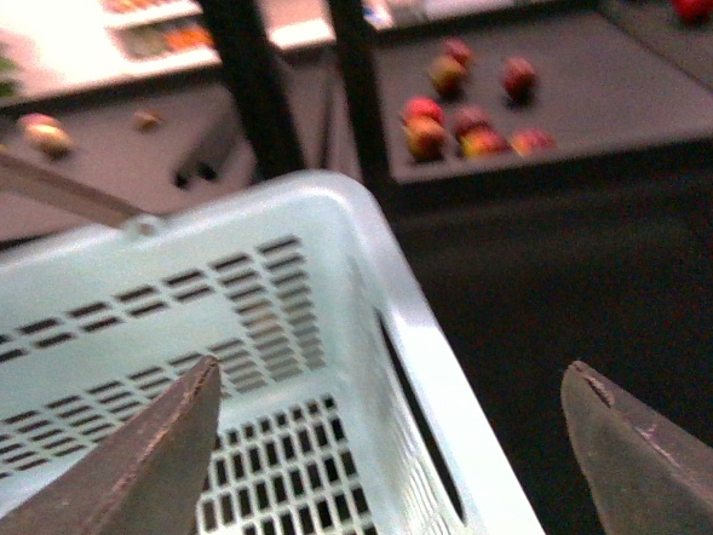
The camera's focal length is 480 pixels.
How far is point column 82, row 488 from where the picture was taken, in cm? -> 6 centimetres.
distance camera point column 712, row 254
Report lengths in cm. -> Close to 71 centimetres.
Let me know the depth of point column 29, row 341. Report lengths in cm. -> 29 centimetres or so.
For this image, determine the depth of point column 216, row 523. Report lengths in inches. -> I'd say 14 inches.
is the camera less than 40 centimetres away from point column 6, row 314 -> yes
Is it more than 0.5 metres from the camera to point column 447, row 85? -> yes
